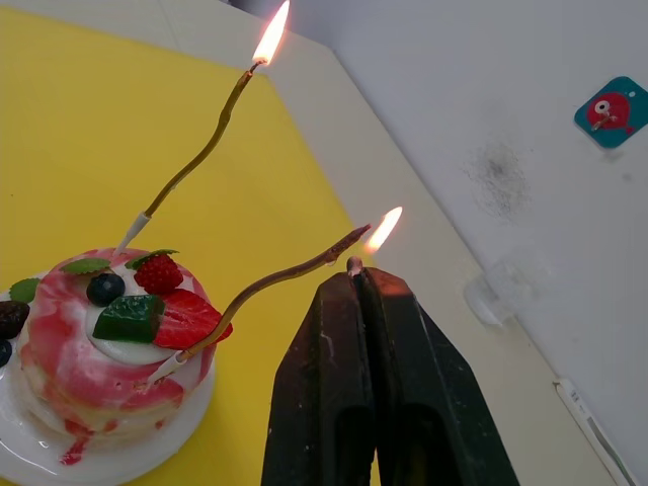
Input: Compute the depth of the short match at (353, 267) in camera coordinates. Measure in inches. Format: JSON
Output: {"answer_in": 3.9}
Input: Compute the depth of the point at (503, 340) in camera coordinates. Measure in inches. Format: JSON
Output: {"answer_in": 21.4}
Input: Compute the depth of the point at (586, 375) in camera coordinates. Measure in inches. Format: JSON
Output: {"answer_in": 22.2}
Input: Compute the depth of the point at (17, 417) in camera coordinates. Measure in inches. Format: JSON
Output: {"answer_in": 7.0}
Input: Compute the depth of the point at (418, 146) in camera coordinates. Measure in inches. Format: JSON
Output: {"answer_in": 29.8}
